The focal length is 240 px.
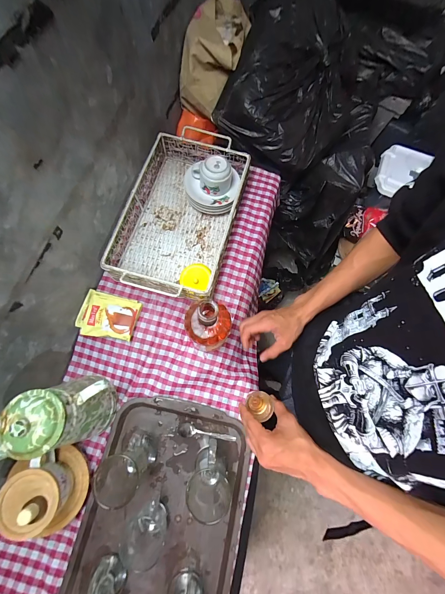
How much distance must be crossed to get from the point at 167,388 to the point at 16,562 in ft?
1.331

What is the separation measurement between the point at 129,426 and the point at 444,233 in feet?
2.069

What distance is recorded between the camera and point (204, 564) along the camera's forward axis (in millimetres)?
478

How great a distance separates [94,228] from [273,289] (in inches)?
33.30

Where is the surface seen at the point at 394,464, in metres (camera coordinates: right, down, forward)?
(0.170, 0.166, 0.243)

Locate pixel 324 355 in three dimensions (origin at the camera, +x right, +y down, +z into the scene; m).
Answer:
(0.151, 0.086, 0.363)

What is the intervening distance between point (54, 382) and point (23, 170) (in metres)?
0.429

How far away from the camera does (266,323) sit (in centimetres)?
44.1

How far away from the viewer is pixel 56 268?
45.6 centimetres

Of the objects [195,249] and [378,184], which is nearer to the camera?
[195,249]

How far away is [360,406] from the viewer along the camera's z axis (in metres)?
0.293

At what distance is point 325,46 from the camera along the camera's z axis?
707 millimetres

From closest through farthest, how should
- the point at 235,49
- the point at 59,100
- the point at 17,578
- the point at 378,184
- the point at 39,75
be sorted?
the point at 39,75 → the point at 59,100 → the point at 17,578 → the point at 235,49 → the point at 378,184

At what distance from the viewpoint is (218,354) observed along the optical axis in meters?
0.565

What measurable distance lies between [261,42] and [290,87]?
0.128 meters

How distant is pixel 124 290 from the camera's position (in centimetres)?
59.8

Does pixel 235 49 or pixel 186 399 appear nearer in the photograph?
pixel 186 399

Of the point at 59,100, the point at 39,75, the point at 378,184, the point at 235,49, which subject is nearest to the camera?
the point at 39,75

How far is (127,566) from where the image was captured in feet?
1.513

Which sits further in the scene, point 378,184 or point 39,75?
point 378,184

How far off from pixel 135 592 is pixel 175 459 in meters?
0.223

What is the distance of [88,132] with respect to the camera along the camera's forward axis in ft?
1.420

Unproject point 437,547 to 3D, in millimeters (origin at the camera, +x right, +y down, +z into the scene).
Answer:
(220, 256, 251)
